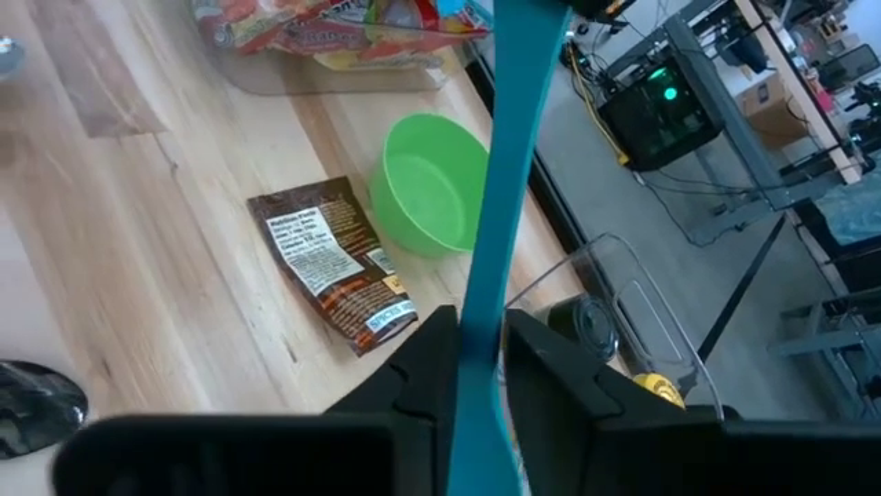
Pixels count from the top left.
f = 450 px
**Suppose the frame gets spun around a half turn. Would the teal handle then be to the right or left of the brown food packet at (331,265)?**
left

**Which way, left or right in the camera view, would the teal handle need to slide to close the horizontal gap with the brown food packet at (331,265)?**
left

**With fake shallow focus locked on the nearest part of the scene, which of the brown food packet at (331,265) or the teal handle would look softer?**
the brown food packet

